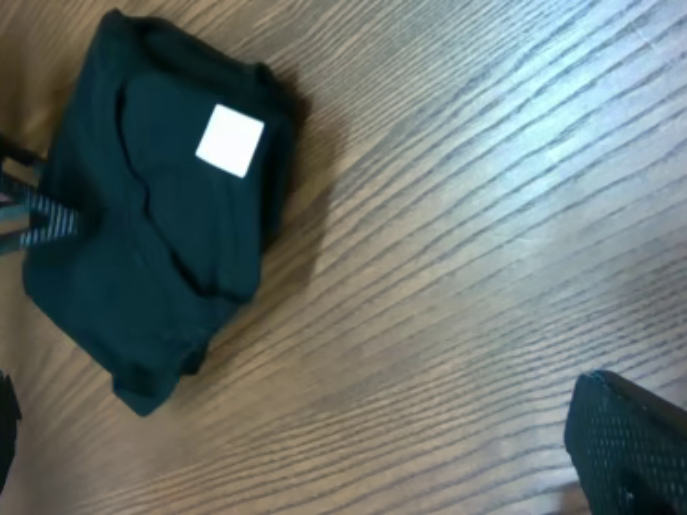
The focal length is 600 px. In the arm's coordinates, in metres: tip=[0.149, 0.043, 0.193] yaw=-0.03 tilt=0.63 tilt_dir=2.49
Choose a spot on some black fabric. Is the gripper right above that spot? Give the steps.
Black fabric: at (143, 284)
Where the gripper would land: (526, 229)
Offset right in the image ≈ -0.222 m
Offset up in the image ≈ -0.053 m
Image right, in the arm's axes = (cos(yaw), sin(yaw)) = (cos(-0.03), sin(-0.03)) = (1.000, -0.030)
Image up, in the arm's axes = (-sin(yaw), cos(yaw)) = (0.030, 1.000)
Move = offset right · image right + offset up · image up = -0.222 · (1.000, -0.030) + (-0.053) · (0.030, 1.000) = (-0.224, -0.046) m
Goal = tip + move = (0.149, 0.043) + (-0.224, -0.046) = (-0.075, -0.003) m
Distance to move = √((-0.224)² + (-0.046)²) = 0.229 m
Lined up (within 0.02 m)? 0.229 ≥ 0.02, so no
